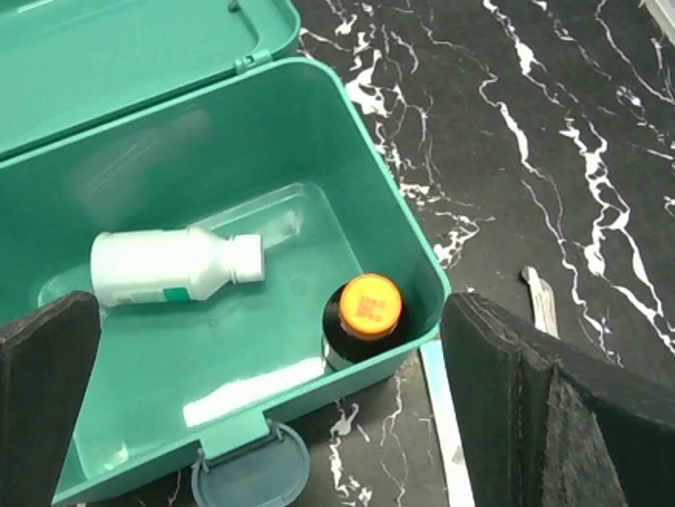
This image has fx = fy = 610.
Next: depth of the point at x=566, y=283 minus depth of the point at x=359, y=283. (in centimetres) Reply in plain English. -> Depth-wise, the point at x=566, y=283 exceeds the point at x=359, y=283 by 11.1 cm.
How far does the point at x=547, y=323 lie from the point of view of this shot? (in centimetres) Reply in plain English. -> The distance between the camera and the point at x=547, y=323 comes out to 38.7 cm.
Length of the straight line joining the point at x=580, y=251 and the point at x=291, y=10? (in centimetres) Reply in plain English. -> The estimated distance from the point at x=291, y=10 to the point at x=580, y=251 is 24.0 cm.
